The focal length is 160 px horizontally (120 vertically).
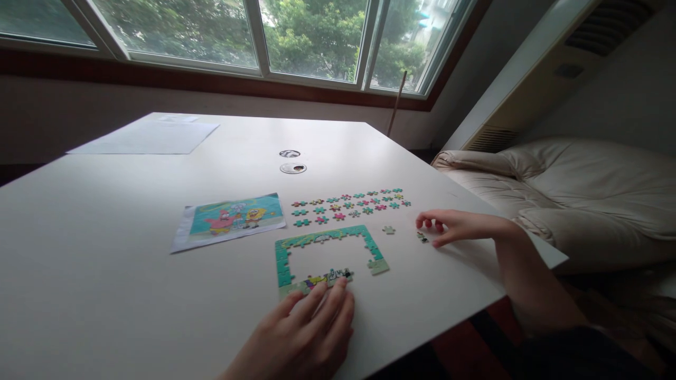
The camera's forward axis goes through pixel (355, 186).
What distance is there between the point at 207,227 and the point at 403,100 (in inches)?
73.66

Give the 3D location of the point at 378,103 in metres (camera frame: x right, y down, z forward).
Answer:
(0.211, -1.004, 1.476)

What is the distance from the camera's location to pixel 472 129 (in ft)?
5.03

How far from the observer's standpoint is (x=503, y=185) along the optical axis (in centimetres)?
130.6

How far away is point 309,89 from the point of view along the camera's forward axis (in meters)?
1.24

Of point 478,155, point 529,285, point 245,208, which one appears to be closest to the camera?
point 529,285

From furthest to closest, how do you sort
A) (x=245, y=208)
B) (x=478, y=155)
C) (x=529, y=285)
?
(x=478, y=155) > (x=245, y=208) > (x=529, y=285)

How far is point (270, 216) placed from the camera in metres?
0.30

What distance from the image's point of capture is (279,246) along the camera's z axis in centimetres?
24.9

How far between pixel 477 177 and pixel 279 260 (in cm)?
159.1

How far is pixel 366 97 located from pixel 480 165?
4.105 feet

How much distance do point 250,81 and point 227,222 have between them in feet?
4.84

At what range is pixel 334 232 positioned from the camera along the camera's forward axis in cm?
28.3

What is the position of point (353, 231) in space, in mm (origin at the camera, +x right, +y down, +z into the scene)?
(-4, 107, 290)

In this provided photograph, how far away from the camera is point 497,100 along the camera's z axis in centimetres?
131.3

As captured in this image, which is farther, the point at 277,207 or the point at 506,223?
the point at 277,207

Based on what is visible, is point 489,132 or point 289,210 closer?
point 289,210

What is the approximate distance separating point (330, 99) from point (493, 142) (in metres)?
1.62

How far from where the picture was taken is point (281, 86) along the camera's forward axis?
120.2 cm

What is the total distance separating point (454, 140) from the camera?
1719 mm

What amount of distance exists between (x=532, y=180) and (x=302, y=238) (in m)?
1.99

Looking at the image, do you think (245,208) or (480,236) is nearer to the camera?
(480,236)

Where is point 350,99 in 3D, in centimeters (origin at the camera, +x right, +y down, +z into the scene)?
(-3.9, -98.0, 136.7)
